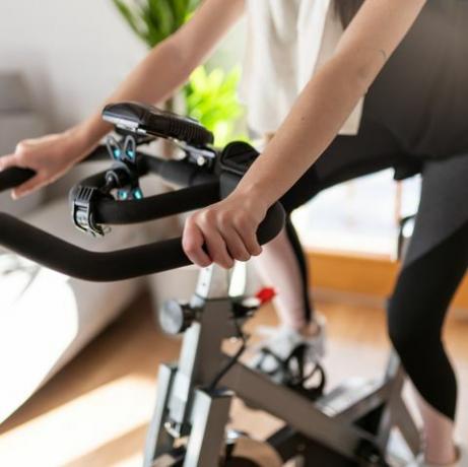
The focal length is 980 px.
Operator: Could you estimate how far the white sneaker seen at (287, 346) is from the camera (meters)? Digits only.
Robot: 1.795
